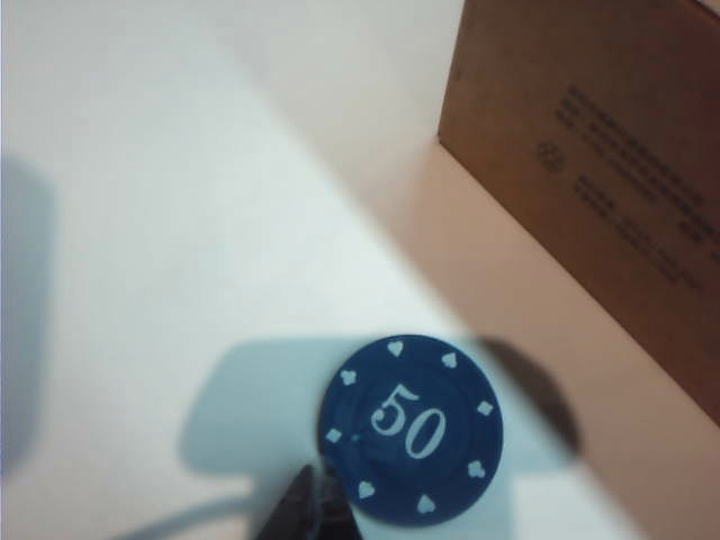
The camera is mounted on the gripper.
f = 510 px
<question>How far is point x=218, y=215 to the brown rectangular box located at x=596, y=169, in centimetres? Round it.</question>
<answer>9</answer>
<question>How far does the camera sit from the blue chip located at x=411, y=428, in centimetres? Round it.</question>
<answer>11</answer>
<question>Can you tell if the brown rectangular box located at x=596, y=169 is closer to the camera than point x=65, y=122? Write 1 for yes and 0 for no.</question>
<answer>1</answer>
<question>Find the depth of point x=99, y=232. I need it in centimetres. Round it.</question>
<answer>13</answer>
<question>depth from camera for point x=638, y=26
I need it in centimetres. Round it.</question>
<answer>7</answer>
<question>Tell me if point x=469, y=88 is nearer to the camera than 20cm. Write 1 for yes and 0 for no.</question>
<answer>1</answer>
